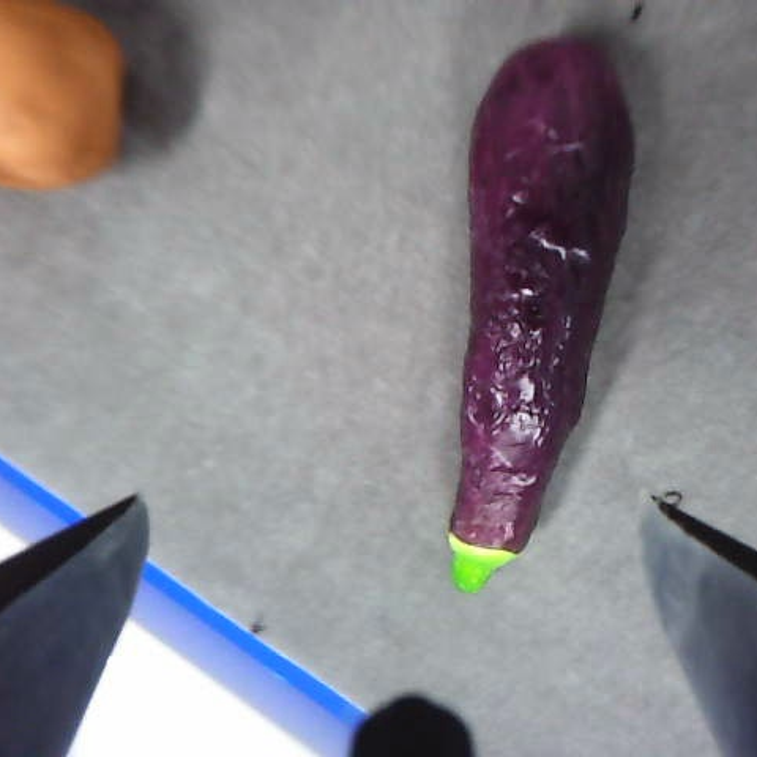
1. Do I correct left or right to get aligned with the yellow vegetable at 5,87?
left
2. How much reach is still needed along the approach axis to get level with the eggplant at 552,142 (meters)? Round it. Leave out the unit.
0.07
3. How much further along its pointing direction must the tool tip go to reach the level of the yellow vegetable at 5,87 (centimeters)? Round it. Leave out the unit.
10
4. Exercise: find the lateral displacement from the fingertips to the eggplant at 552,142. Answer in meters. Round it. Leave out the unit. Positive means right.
+0.04
